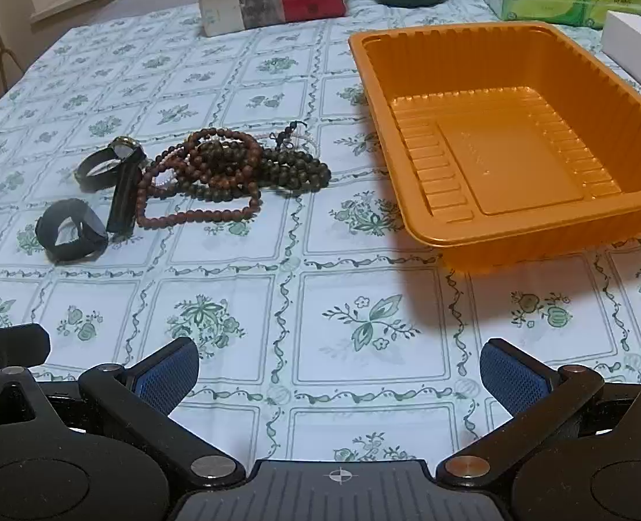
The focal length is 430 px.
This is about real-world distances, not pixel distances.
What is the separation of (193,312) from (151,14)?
75.8cm

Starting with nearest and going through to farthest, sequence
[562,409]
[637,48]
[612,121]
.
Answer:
[562,409]
[612,121]
[637,48]

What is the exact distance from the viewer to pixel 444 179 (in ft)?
0.989

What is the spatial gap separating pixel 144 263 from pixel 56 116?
35.9cm

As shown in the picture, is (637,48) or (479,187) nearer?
(479,187)

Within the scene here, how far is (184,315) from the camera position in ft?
0.854

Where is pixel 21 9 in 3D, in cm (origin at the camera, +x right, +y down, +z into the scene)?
(-125.0, -100.0, 123.8)

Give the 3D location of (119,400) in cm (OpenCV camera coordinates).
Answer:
(-4.0, 2.8, 7.7)

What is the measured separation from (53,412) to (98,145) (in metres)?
0.426

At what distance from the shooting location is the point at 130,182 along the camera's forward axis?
1.109ft

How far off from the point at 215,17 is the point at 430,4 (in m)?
0.327

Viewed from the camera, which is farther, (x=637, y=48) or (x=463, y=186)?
(x=637, y=48)

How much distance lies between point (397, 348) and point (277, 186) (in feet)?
0.539

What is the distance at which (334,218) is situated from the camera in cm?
29.6

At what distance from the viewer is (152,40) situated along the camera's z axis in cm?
61.8

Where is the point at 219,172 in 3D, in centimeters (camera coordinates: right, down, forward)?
(-8.1, -6.9, 33.7)

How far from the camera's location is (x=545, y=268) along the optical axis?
0.787 feet

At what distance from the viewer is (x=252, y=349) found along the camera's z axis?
0.240 m

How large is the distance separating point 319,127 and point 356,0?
0.380 meters

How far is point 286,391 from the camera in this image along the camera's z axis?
0.222m

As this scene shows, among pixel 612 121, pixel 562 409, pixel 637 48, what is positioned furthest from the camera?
pixel 637 48

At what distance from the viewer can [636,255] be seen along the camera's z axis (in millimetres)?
230

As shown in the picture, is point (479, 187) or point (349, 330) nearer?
point (349, 330)
